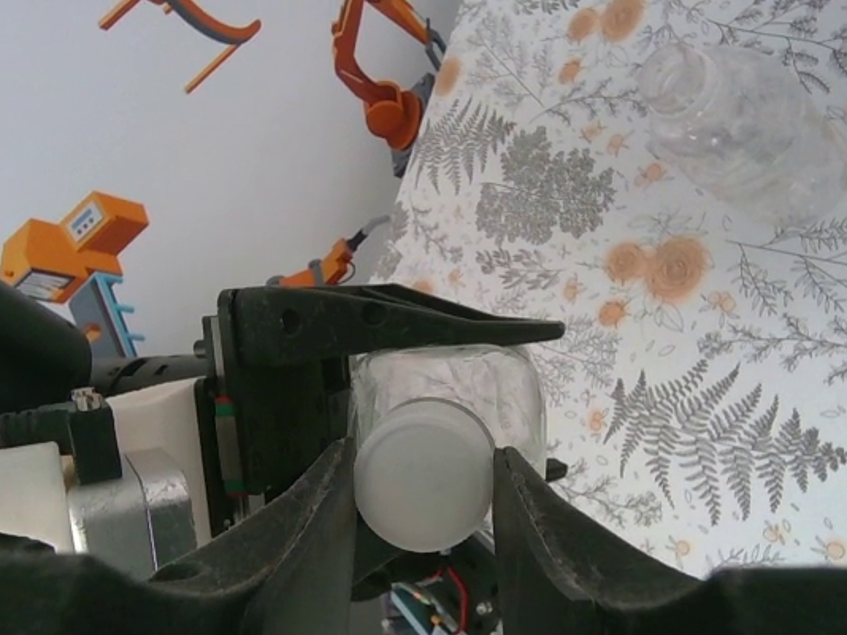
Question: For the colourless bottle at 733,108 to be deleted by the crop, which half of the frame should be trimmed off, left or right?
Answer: Right.

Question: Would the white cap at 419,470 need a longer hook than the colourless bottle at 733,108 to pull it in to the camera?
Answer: No.

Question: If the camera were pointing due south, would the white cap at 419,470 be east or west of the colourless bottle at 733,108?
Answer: East.

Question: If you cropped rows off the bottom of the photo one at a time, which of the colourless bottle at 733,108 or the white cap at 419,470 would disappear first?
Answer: The white cap.

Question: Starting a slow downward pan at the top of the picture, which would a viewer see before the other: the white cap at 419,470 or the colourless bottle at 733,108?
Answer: The colourless bottle.

